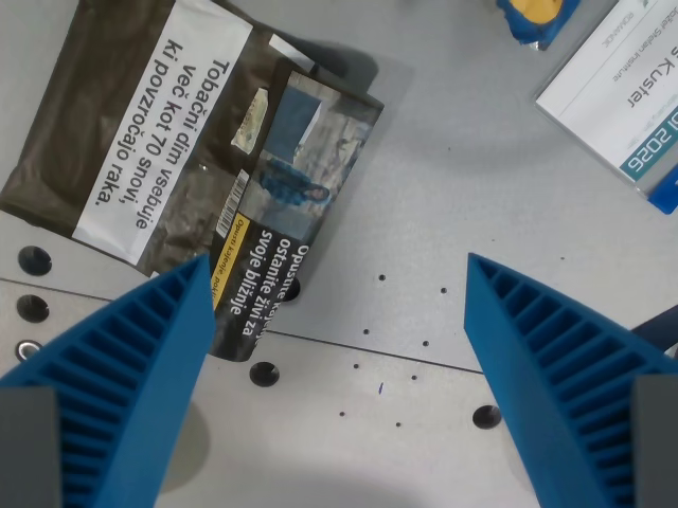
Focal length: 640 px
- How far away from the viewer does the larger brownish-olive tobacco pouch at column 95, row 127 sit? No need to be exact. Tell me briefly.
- 32 cm or so.
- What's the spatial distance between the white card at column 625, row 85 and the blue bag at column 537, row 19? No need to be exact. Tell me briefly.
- It's about 7 cm.
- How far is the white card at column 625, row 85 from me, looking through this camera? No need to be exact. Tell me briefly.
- Its depth is about 31 cm.
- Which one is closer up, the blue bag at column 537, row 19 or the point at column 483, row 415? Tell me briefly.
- The blue bag at column 537, row 19, by the look of it.
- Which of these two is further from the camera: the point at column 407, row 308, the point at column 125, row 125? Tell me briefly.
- The point at column 407, row 308.
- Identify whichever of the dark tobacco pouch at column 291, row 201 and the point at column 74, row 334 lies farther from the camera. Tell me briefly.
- The more distant is the dark tobacco pouch at column 291, row 201.
